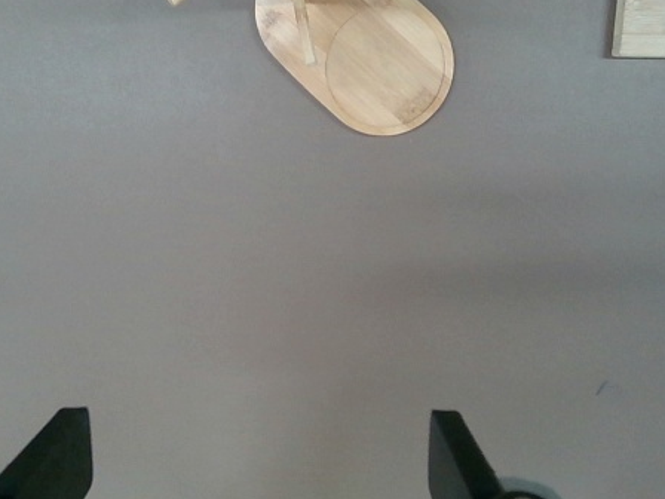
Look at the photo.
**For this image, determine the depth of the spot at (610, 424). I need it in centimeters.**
67.7

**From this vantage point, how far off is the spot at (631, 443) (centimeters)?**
68.3

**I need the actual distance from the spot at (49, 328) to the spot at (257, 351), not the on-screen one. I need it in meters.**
0.236

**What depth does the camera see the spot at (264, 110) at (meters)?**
0.588

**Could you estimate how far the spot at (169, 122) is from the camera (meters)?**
0.587

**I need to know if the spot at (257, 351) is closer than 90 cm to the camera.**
yes

